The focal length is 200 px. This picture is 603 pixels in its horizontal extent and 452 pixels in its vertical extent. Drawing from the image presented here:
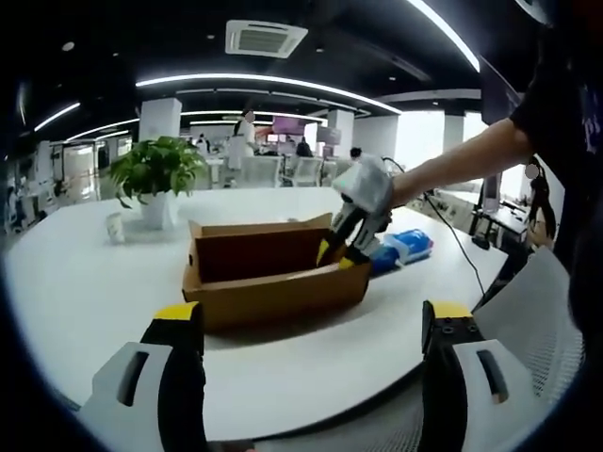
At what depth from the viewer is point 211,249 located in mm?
345

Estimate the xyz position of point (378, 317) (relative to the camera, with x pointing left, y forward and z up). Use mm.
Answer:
(-118, 301, -173)

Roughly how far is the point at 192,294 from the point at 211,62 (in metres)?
4.656

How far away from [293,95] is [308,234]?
6151 mm

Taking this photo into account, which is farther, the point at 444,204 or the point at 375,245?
the point at 444,204

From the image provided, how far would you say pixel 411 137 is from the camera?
5004 mm

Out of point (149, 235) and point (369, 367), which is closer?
point (369, 367)

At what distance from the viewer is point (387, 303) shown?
33.4 cm

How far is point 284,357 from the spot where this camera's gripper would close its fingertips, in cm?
17.2

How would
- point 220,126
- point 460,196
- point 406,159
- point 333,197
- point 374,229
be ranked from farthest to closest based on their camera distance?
1. point 220,126
2. point 406,159
3. point 460,196
4. point 333,197
5. point 374,229

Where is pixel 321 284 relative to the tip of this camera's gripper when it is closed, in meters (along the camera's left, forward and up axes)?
(-0.019, 0.162, -0.049)

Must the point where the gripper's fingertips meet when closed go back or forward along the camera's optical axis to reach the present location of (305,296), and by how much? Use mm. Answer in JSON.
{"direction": "forward", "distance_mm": 157}

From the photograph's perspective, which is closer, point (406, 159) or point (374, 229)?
point (374, 229)

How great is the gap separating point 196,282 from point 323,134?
406.5 cm

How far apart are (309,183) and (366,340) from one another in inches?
119.05

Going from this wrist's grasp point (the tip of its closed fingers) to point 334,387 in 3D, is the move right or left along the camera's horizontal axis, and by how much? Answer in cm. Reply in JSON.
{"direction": "right", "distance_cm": 3.2}

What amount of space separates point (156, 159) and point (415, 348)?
2.466ft

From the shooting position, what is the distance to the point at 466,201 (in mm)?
1773

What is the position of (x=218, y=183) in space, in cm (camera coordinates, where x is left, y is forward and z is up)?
(171.2, 339.6, 64.8)

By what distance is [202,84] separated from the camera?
3.761m

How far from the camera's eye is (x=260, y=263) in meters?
0.395

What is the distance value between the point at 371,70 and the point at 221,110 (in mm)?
4817

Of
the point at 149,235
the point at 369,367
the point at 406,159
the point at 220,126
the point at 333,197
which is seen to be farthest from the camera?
the point at 220,126

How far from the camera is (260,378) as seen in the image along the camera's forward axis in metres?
0.184

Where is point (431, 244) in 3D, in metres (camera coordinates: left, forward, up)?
(-0.355, 0.508, -0.077)

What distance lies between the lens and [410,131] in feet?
16.440

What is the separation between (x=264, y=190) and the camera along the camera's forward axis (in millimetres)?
1134
